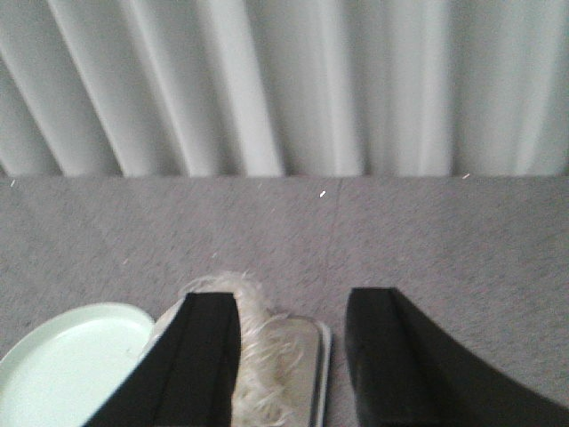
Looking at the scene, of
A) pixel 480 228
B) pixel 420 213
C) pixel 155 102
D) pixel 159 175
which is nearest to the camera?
pixel 480 228

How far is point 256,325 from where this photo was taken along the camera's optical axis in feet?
1.271

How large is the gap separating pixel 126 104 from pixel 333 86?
35.8cm

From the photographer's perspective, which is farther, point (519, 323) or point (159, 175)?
point (159, 175)

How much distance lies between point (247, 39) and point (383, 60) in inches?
7.58

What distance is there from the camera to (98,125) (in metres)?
0.828

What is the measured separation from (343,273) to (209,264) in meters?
0.182

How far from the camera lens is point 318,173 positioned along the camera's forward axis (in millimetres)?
752

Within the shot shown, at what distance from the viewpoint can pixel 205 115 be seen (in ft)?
2.405

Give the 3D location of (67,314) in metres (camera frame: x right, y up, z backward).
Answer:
(-0.256, -0.133, -0.527)

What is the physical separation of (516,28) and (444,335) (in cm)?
58.9

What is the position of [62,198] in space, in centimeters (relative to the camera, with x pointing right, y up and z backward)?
(-39.0, 0.8, -78.6)

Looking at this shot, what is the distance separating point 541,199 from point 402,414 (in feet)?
2.106

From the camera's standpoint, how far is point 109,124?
76.3 cm

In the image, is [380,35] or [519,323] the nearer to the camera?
[519,323]

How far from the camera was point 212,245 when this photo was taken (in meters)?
0.628

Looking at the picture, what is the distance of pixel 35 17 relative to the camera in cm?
68.8

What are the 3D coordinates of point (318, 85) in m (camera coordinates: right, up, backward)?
(0.055, 0.175, -0.655)

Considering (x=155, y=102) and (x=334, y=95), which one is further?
(x=155, y=102)

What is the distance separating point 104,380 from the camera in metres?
0.469

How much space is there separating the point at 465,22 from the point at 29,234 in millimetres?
713

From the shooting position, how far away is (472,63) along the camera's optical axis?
0.597 meters

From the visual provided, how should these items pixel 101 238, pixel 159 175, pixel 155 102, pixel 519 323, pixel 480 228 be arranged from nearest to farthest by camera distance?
pixel 519 323 < pixel 480 228 < pixel 101 238 < pixel 155 102 < pixel 159 175
